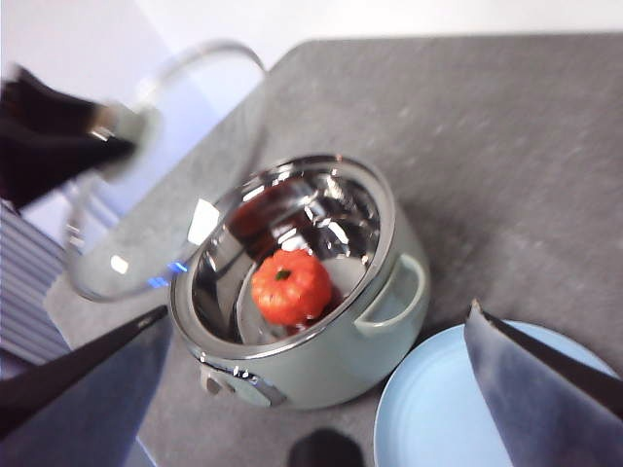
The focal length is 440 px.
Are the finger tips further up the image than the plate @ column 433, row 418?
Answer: Yep.
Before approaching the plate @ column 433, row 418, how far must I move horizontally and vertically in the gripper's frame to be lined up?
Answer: It's 4.0 inches right and 8.6 inches down.
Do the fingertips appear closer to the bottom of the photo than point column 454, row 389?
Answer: Nope.
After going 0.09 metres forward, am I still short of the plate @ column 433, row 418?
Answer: Yep
